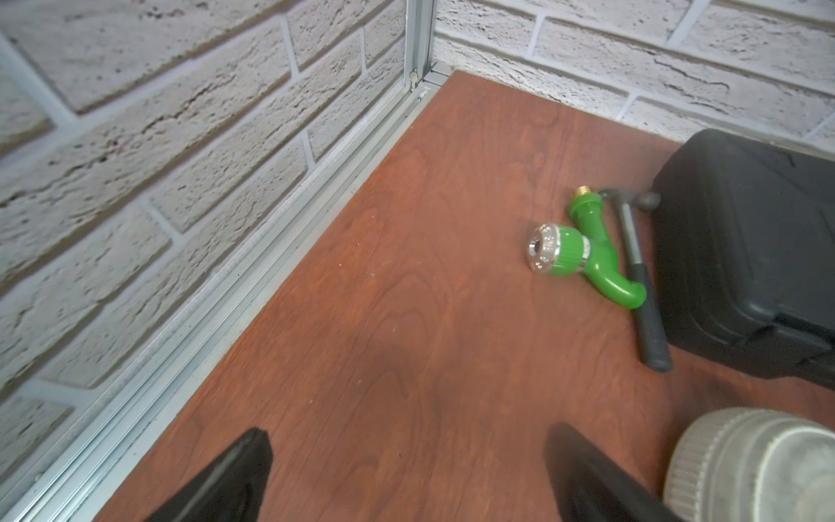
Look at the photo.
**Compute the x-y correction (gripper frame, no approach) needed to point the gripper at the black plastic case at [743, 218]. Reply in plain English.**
Relative to where the gripper currently aims, the black plastic case lies 9.3 in to the right and 1.0 in up.

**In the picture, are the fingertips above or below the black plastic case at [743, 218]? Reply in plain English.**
The fingertips appear below the black plastic case at [743, 218] in the picture.

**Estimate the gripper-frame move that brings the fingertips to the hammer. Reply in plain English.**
The move that takes the tool tip to the hammer, in its own frame, is 8.4 in to the right, 0.6 in up and 8.9 in forward.

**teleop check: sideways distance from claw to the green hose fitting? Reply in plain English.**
The TCP must translate sideways to align with the green hose fitting, by 4.7 in to the right.

